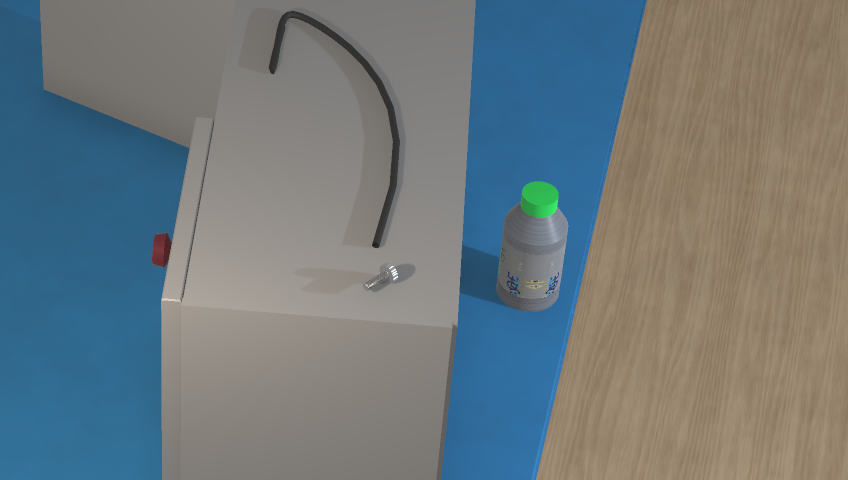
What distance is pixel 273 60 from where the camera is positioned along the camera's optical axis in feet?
6.29

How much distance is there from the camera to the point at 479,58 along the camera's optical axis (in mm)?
2314

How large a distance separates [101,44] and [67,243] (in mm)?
190

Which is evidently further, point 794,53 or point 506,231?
point 794,53

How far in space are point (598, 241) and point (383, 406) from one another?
164.3cm

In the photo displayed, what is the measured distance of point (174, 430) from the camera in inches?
71.09

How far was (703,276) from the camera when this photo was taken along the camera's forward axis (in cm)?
335.0

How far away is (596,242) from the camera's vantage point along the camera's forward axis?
3.39 metres

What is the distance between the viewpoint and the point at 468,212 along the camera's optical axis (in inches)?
84.69

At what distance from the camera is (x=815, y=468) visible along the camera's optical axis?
309.9 cm

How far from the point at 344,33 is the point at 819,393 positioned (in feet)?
4.64

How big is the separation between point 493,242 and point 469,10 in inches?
9.10

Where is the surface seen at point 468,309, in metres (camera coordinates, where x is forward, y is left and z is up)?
(2.060, -0.037, -0.058)

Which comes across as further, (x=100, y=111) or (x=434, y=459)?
(x=100, y=111)

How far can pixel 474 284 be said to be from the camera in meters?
2.08

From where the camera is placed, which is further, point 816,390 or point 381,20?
point 816,390

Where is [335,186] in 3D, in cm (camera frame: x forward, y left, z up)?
(181.9, 6.5, 3.9)
